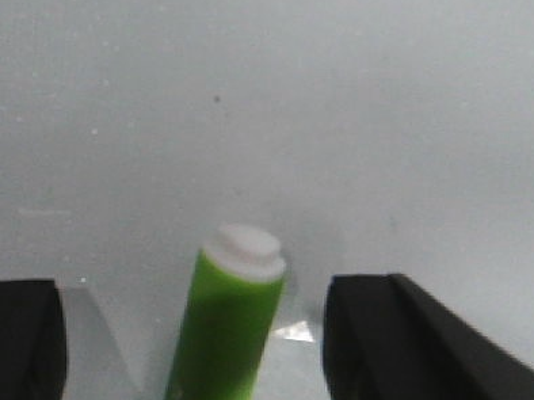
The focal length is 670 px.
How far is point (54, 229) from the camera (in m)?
0.126
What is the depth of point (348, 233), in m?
0.126
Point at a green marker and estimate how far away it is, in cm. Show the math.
Position in the image: (218, 383)
Edge pixels: (175, 352), (258, 372)
Apparent size = sqrt((258 - 175)**2 + (372 - 352)**2) = 85 px
True size ~ 1.5 cm
Depth = focal length * true size / apparent size = 670 * 1.5 / 85 = 11.8 cm
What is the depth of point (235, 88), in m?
0.120
